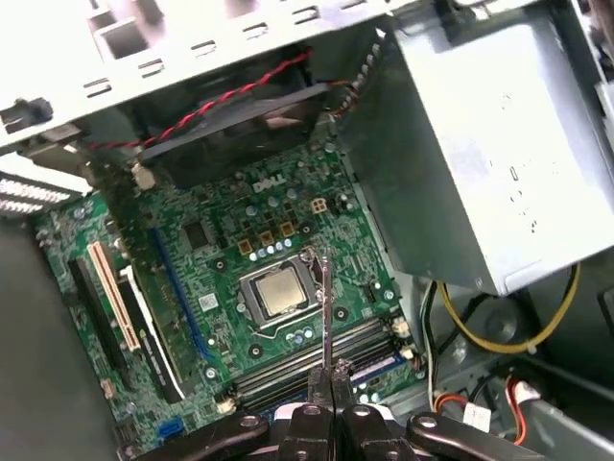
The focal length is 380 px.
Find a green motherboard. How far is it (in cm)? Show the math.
Position in the image: (221, 258)
Endpoints: (73, 318), (380, 250)
Apparent size = √((380 - 73)² + (318 - 250)²) = 314 px
Real size ≈ 24.8 cm
Distance = focal length · real size / apparent size = 380 · 24.8 / 314 = 30.0 cm
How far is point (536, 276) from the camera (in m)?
0.181
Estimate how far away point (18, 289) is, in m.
0.253
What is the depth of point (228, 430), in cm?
10.6
